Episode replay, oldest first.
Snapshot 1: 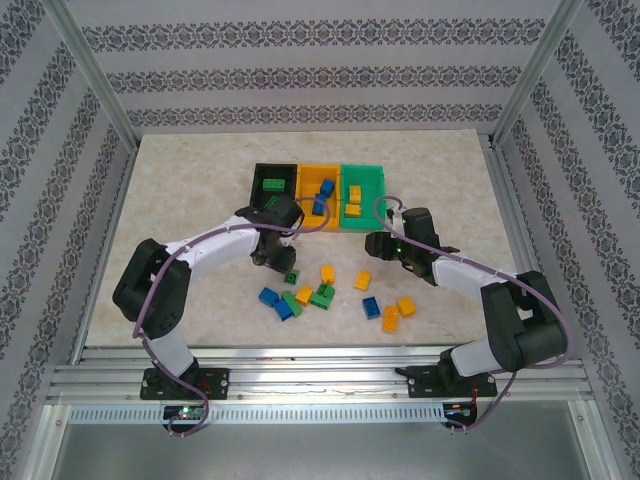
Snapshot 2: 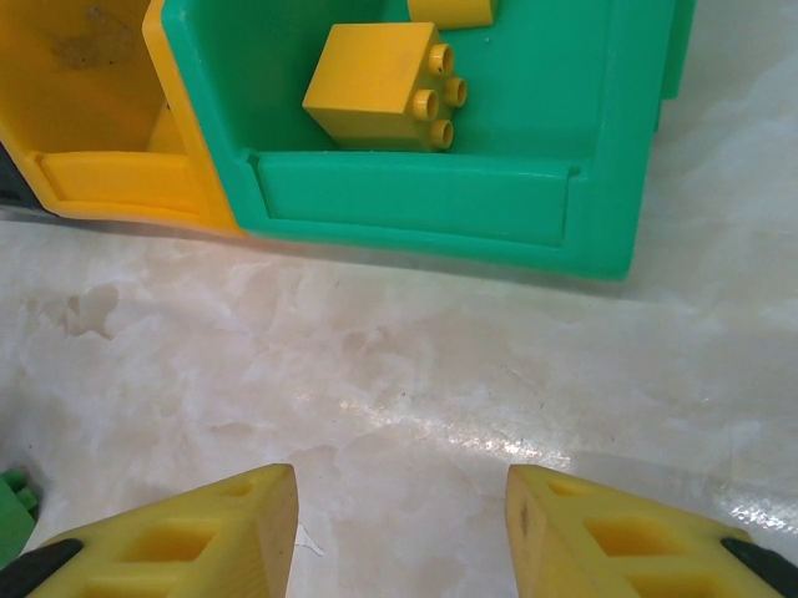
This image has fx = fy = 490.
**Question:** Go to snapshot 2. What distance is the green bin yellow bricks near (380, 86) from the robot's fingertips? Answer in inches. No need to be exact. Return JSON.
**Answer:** {"answer_in": 5}

